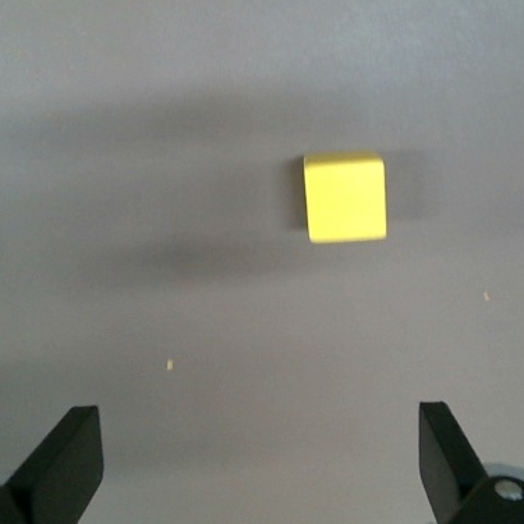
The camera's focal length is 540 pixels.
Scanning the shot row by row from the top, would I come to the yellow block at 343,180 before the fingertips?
yes
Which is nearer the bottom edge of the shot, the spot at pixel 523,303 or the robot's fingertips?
the robot's fingertips
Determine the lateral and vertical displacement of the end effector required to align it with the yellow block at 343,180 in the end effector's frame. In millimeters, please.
right 41 millimeters and up 62 millimeters
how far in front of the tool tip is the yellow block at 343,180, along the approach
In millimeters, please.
170 millimeters
